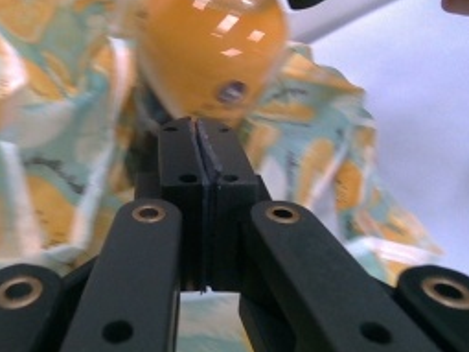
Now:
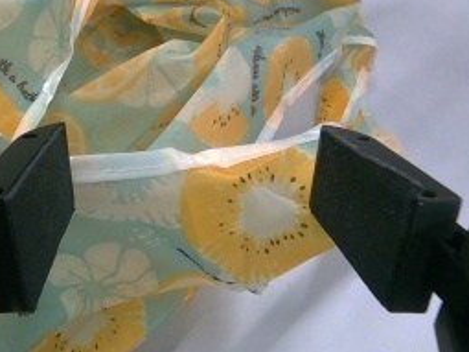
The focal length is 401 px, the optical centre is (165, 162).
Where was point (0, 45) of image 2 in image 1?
[52, 147]
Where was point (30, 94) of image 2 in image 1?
[78, 186]
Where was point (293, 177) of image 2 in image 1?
hidden
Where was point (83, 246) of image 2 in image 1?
out of view
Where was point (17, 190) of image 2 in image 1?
on the gripper
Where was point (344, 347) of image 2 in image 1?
out of view
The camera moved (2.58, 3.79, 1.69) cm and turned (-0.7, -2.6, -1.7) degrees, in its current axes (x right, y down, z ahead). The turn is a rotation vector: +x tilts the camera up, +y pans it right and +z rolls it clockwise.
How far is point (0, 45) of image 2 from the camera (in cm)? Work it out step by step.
Match in image 1: (52, 147)
Lens distortion: small
Without the rotation = (52, 147) rotated by (0.7, 2.6, 1.7) degrees = (72, 139)
Parallax in y = 139 − 45 = 94 px
Pixels from centre = 139 − 162 = -23 px
Depth = (focal length × move down − pixels from centre × move ahead) ÷ parallax = (401 × 3.79 − (-23) × 1.69) ÷ 94 = (1519.79 − (-38.87)) ÷ 94 = 1558.66 ÷ 94 = 16.6 cm
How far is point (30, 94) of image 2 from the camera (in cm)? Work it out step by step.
Match in image 1: (78, 186)
Lens distortion: small
Without the rotation = (78, 186) rotated by (0.7, 2.6, 1.7) degrees = (96, 179)
Parallax in y = 179 − 94 = 85 px
Pixels from centre = 179 − 162 = 17 px
Depth = (focal length × move down − pixels from centre × move ahead) ÷ parallax = (401 × 3.79 − 17 × 1.69) ÷ 85 = (1519.79 − 28.73) ÷ 85 = 1491.06 ÷ 85 = 17.5 cm
